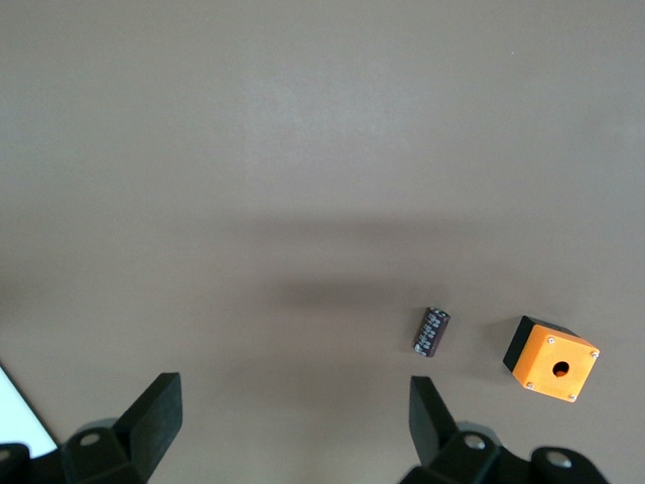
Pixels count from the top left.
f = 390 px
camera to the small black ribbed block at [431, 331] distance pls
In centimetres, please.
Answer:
around 51.4 centimetres
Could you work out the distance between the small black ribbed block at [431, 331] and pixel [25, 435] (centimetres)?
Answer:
around 62.1 centimetres
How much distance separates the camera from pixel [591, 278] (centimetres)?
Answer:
around 52.2 centimetres
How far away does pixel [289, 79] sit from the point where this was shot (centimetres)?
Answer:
around 47.8 centimetres
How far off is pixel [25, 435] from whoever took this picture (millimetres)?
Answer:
around 584 millimetres
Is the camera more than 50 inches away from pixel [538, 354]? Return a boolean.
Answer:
false
